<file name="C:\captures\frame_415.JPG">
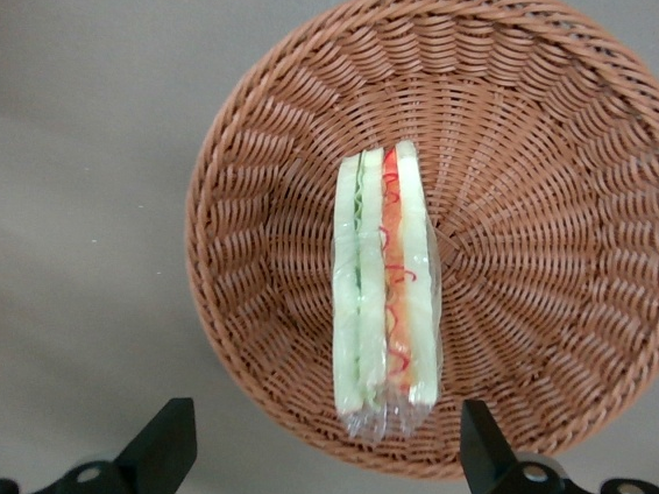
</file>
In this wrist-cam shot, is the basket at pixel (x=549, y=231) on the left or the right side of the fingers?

Right

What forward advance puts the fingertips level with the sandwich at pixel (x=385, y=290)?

49 millimetres

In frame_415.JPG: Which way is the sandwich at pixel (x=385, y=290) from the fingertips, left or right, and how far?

21 millimetres right

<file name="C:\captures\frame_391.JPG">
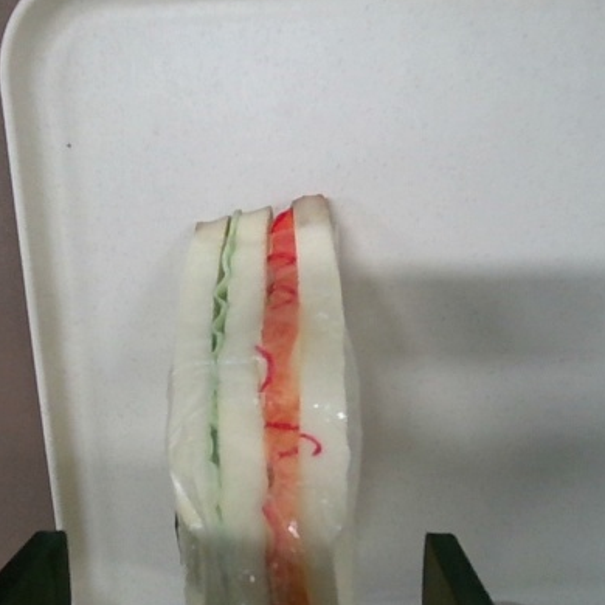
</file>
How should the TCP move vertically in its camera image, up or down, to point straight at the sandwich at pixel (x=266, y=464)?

Up

